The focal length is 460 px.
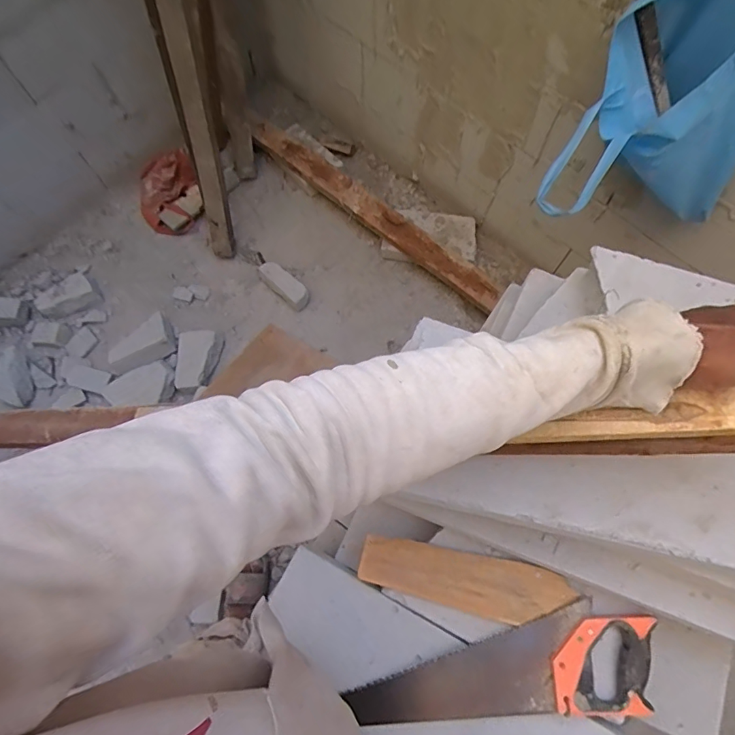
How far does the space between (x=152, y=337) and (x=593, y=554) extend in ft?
5.04

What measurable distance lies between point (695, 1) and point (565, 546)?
2.986 feet

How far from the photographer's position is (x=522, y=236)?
1.53 meters

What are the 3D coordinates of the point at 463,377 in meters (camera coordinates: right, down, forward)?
(0.060, 0.006, 0.283)

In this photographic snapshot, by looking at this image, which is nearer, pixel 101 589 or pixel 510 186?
pixel 101 589

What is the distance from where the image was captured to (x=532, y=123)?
4.052 feet

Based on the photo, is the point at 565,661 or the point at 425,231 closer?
the point at 565,661

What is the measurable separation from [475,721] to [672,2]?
1.17 m

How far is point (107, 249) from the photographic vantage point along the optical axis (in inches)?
68.08

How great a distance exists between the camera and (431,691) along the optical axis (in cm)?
61.4

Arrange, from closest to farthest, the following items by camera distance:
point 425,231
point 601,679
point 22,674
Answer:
point 22,674 → point 601,679 → point 425,231

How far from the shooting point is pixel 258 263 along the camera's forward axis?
173.1 cm

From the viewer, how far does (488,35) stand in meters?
1.17

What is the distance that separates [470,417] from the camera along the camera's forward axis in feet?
0.92

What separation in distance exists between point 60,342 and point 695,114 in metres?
1.82

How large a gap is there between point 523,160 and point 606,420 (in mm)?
1211

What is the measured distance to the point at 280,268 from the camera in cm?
166.7

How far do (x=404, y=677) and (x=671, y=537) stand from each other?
0.39 m

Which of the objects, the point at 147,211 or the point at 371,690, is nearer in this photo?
the point at 371,690

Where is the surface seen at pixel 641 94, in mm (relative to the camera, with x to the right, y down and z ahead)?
(497, -495, 829)

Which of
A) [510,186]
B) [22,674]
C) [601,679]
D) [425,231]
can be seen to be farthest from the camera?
[425,231]

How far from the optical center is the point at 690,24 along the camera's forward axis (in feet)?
2.62

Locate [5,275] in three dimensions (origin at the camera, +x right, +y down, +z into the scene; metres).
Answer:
(-1.265, -0.322, 1.596)
